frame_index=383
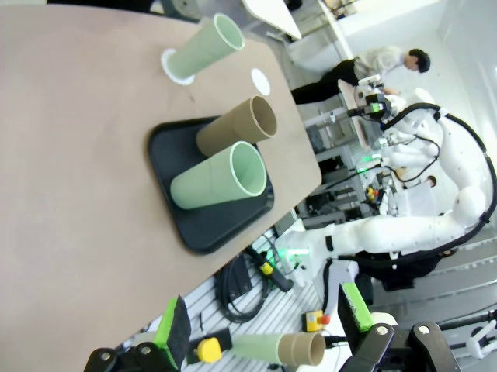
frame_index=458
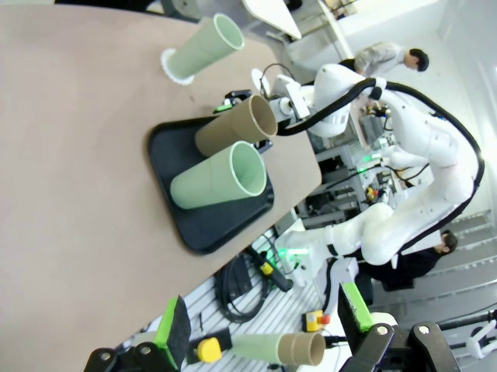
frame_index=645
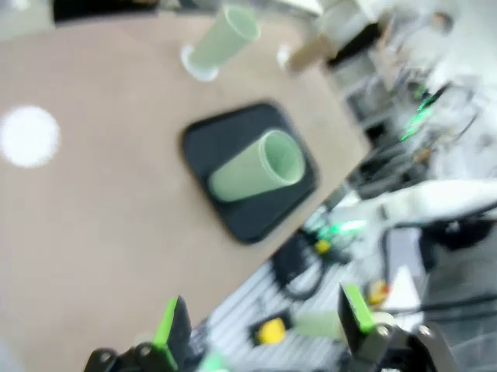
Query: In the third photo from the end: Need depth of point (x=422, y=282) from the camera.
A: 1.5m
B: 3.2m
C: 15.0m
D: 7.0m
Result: B
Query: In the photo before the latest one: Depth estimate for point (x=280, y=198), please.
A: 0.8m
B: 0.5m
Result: A
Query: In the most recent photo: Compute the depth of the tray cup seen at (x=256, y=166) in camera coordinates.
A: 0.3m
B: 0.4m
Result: B
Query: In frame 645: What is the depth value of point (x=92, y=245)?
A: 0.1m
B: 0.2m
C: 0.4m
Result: C
